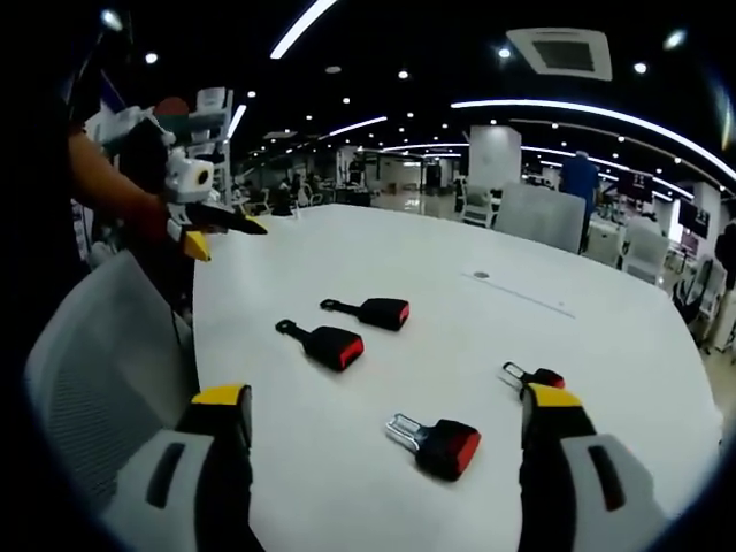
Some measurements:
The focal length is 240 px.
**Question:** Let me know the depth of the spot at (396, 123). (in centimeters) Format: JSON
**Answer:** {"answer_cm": 549.0}

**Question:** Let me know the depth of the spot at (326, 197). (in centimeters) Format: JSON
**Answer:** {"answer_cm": 574.1}

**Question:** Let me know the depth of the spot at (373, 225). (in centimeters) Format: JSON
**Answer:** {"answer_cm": 108.1}

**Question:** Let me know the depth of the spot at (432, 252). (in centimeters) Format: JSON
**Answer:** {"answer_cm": 71.9}

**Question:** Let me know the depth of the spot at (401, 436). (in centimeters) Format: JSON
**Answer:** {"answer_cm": 19.8}

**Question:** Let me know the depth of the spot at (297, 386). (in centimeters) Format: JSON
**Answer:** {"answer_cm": 25.6}

